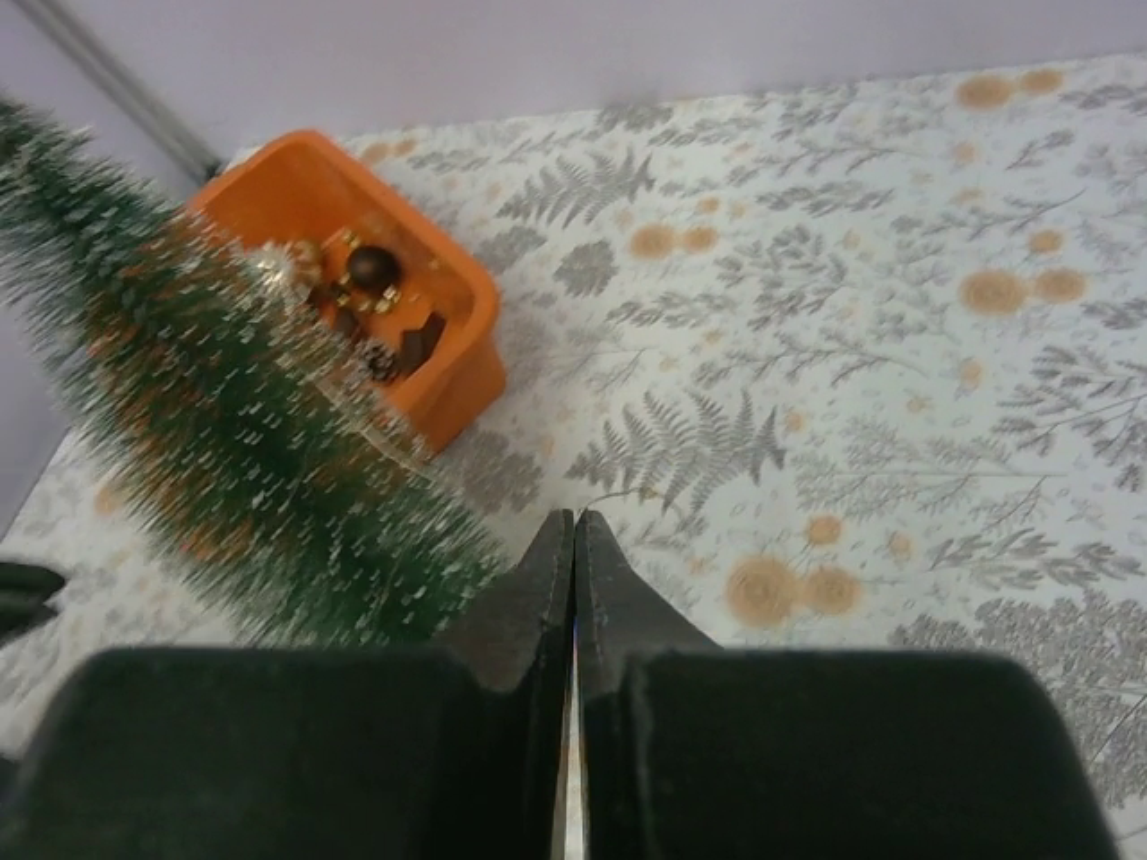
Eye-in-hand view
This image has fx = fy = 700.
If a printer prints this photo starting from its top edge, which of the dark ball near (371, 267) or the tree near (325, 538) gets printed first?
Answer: the dark ball
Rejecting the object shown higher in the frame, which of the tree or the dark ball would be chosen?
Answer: the tree
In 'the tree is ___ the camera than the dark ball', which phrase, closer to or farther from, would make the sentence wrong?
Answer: farther from
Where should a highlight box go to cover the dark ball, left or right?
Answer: left
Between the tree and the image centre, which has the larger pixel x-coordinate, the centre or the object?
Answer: the centre
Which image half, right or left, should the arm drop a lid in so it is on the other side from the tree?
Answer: right
